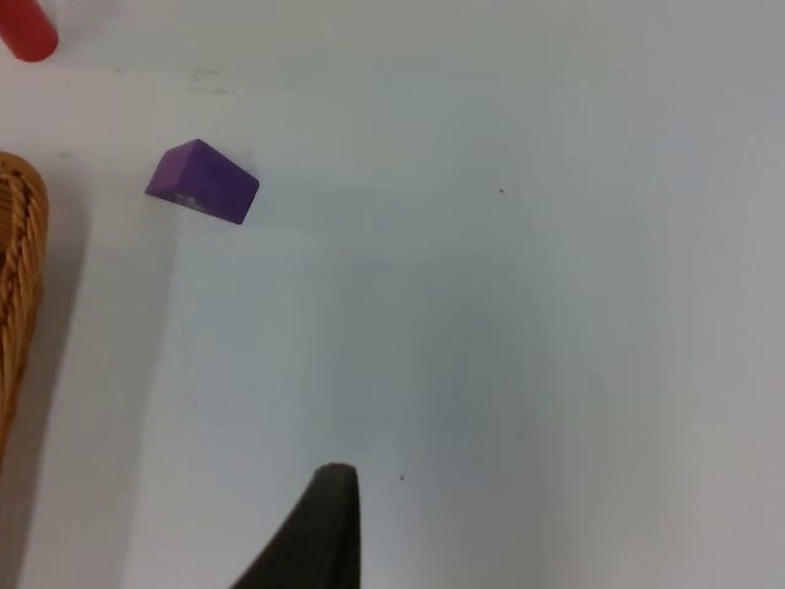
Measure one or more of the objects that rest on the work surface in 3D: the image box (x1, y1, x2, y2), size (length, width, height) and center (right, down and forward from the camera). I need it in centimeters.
purple block: [146, 140, 260, 225], [5.4, 3.1, 3.1], [-10.5, -6.1, 41.0] cm

